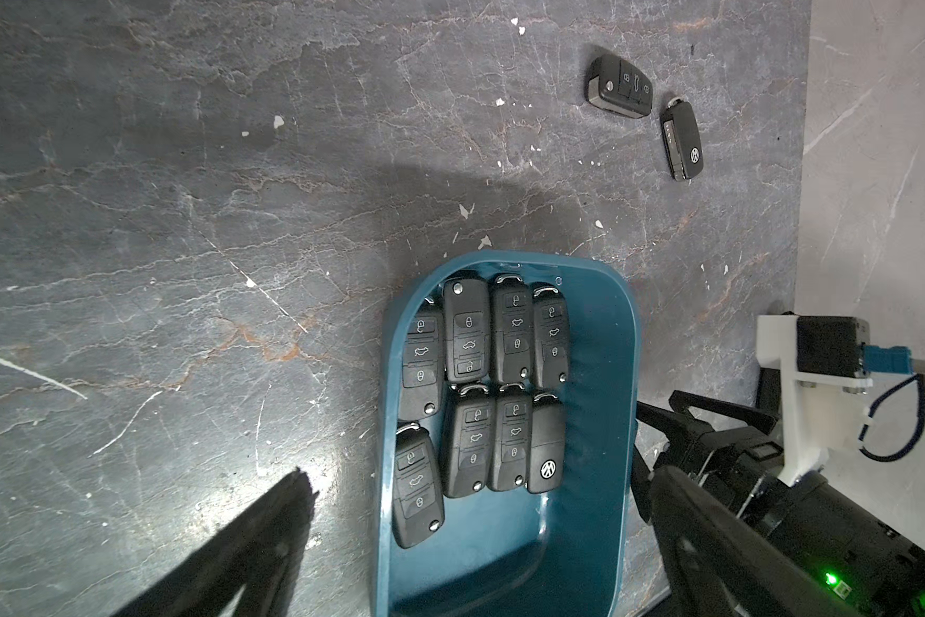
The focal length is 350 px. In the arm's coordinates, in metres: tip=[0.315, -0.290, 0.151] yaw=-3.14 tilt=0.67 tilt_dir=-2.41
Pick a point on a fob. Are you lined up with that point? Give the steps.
Fob: at (418, 504)
Spot straight below the gripper: (366, 377)
Gap right in the picture ≈ 0.022 m
Gap up in the picture ≈ -0.066 m
Picture right, in the arm's axes = (cos(yaw), sin(yaw)) = (cos(-3.14), sin(-3.14)) = (-1.000, -0.002)
Picture up, in the arm's axes = (-sin(yaw), cos(yaw)) = (0.002, -1.000)
Move = gap right × picture right + gap up × picture up = 0.022 × (-1.000, -0.002) + (-0.066) × (0.002, -1.000) = (-0.022, 0.066) m
Target = tip + move = (0.315, -0.290) + (-0.022, 0.066) = (0.293, -0.224) m
Length of the move = √((-0.022)² + 0.066²) = 0.070 m
Lined up (within 0.02 m)? 0.070 ≥ 0.02, so no
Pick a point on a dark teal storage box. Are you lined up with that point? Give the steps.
Dark teal storage box: at (523, 556)
Spot straight below the gripper: (366, 377)
Gap right in the picture ≈ 0.116 m
Gap up in the picture ≈ -0.146 m
Picture right, in the arm's axes = (cos(yaw), sin(yaw)) = (cos(-3.14), sin(-3.14)) = (-1.000, -0.002)
Picture up, in the arm's axes = (-sin(yaw), cos(yaw)) = (0.002, -1.000)
Move = gap right × picture right + gap up × picture up = 0.116 × (-1.000, -0.002) + (-0.146) × (0.002, -1.000) = (-0.116, 0.146) m
Target = tip + move = (0.315, -0.290) + (-0.116, 0.146) = (0.199, -0.144) m
Length of the move = √((-0.116)² + 0.146²) = 0.186 m
Lined up (within 0.02 m)? 0.186 ≥ 0.02, so no
